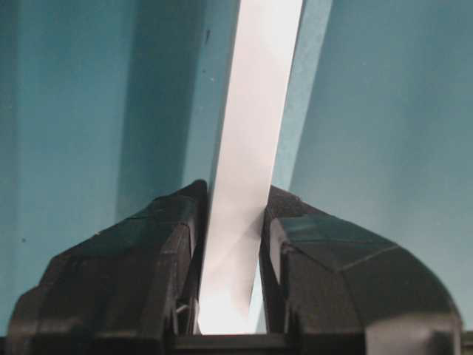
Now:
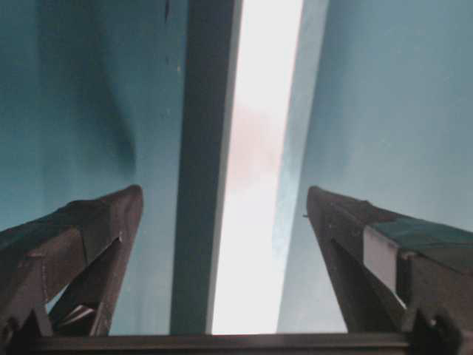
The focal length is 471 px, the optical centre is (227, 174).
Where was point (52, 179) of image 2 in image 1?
[121, 123]
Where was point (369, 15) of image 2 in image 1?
[378, 29]
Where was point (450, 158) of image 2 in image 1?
[422, 143]
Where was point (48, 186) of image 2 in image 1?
[117, 128]
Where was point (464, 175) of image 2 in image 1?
[431, 157]
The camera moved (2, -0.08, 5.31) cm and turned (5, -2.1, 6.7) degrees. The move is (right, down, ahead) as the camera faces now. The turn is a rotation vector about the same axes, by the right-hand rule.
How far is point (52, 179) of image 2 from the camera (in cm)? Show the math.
In image 1: (121, 123)
Lens distortion: small
Without the rotation = (121, 123) rotated by (-5, 2.1, -6.7) degrees = (137, 176)
Shift in x = 137 − 52 = 85 px
Pixels from centre = 137 − 227 = -90 px
Depth = (focal length × move right − pixels from centre × move ahead) / shift = (471 × 2 − (-90) × 5.31) / 85 = (942 − (-477.9)) / 85 = 1419.9 / 85 = 16.7 cm
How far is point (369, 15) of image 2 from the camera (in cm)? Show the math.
In image 1: (378, 29)
Lens distortion: small
Without the rotation = (378, 29) rotated by (-5, 2.1, -6.7) degrees = (378, 54)
Shift in y = 54 − 15 = 39 px
Pixels from centre = 54 − 174 = -120 px
Depth = (focal length × move down − pixels from centre × move ahead) / shift = (471 × (-0.08) − (-120) × 5.31) / 39 = (-37.68 − (-637.2)) / 39 = 599.52 / 39 = 15.4 cm
